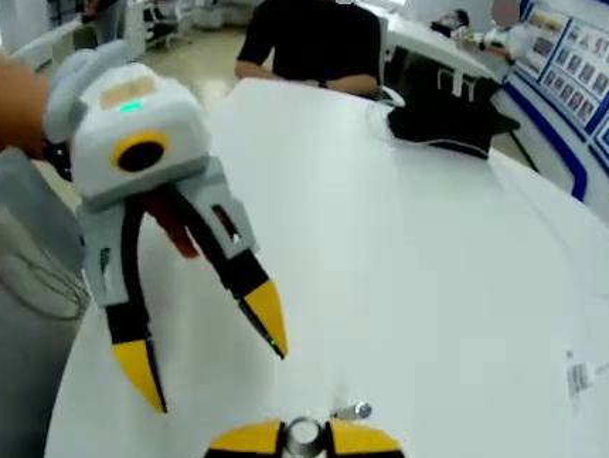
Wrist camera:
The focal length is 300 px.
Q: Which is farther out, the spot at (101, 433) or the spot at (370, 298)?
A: The spot at (370, 298)
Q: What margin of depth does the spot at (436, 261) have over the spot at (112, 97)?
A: 22.0 centimeters
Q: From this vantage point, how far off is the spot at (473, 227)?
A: 37.7 centimeters
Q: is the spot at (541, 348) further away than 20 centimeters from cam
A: Yes
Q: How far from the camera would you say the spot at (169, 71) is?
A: 236.7 centimeters
